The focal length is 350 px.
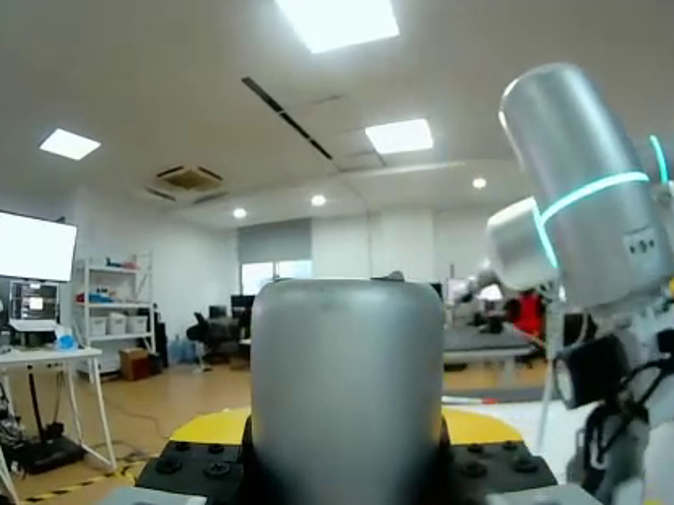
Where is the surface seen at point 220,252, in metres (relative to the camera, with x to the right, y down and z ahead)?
(-2.052, -0.008, 5.805)

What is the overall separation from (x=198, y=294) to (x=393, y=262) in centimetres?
320.0

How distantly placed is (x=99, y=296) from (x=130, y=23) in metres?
3.348

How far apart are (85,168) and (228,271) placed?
10.436 ft

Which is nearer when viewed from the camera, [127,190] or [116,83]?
[116,83]

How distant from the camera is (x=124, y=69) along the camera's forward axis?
1.907 m

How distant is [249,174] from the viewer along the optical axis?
4179 mm

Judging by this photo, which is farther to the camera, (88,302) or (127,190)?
(127,190)

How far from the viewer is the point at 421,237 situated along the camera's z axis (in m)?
5.078

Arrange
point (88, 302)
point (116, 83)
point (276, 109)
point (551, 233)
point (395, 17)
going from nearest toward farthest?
point (551, 233), point (395, 17), point (116, 83), point (276, 109), point (88, 302)

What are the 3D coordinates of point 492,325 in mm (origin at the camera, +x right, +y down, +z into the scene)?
(1008, 471, 2034)

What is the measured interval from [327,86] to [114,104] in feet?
6.019

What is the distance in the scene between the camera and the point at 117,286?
4224 mm

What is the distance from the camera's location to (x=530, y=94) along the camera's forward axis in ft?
0.693

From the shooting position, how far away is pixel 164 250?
193.40 inches

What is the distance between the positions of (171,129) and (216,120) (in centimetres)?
47.6

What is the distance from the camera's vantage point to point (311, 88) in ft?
8.294

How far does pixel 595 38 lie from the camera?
1531 mm

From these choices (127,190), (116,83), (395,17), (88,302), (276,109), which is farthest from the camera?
(127,190)

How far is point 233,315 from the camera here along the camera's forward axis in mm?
5548

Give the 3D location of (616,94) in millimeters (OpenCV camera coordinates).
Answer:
(2468, -1453, 2073)

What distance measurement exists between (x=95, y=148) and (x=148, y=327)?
2.628 metres
